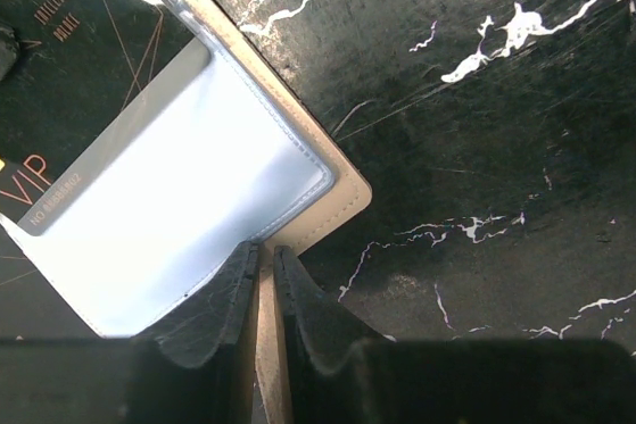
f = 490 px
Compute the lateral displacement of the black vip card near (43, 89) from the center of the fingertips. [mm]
65 mm left
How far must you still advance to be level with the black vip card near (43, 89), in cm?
about 3.4 cm
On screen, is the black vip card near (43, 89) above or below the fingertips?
above
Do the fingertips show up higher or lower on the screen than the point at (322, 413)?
higher
